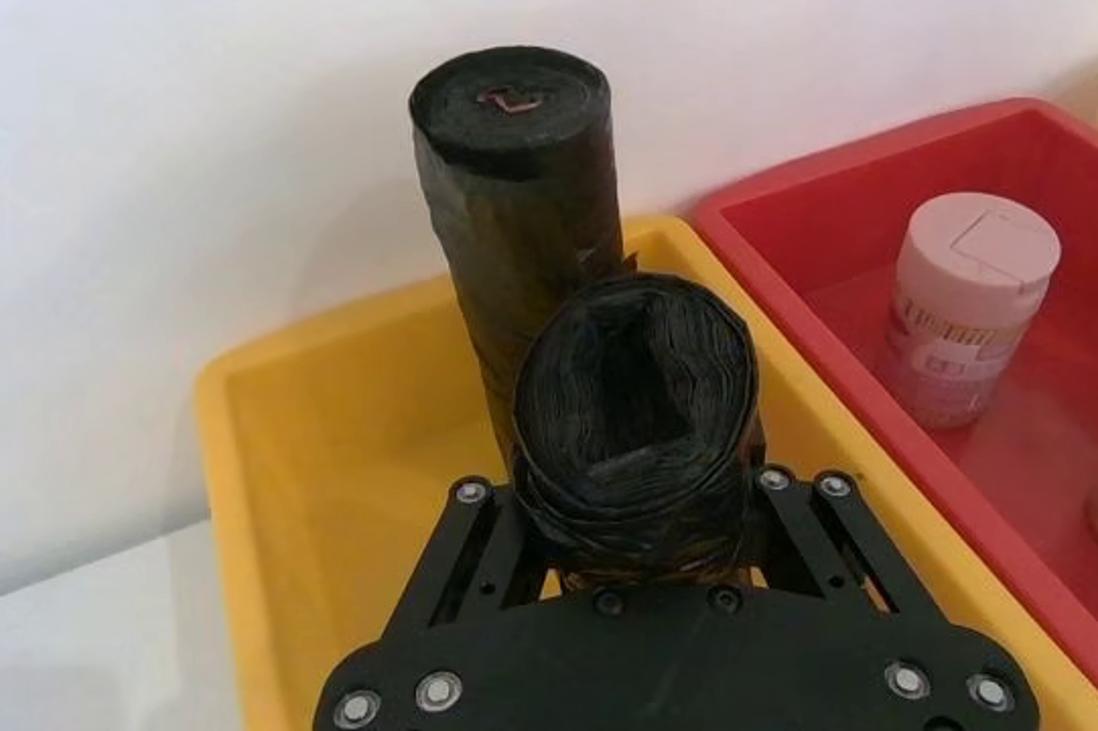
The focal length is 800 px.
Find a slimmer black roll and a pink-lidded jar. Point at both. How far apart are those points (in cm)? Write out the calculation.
Slimmer black roll: pixel (510, 120), depth ≈ 18.3 cm
Pink-lidded jar: pixel (979, 254), depth ≈ 27.0 cm
Difference across the image ≈ 14.8 cm
Depth difference = 27.0 − 18.3 = 8.7 cm
Distance = √(difference across the image² + depth difference²) = √(14.8² + 8.7²) = 17.2 cm
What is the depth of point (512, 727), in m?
0.10
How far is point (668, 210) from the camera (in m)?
0.31
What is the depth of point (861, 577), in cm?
13.9
